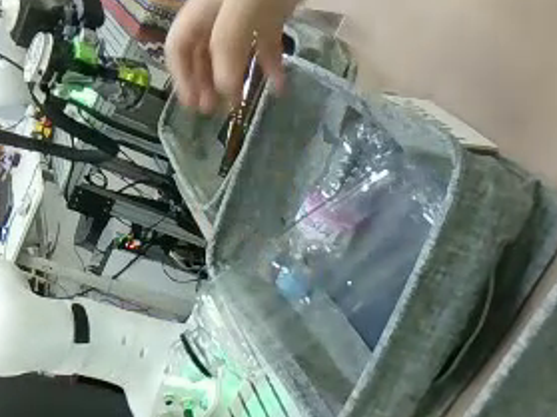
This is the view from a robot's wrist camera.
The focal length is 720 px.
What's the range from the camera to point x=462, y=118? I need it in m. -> ~0.599 m
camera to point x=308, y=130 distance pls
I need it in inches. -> ~27.0 in
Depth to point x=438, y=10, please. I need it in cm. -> ~67.2 cm
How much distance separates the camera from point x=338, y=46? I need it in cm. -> ~78.4 cm
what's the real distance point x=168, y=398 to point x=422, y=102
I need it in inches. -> ~23.9 in
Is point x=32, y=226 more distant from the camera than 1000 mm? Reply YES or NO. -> YES
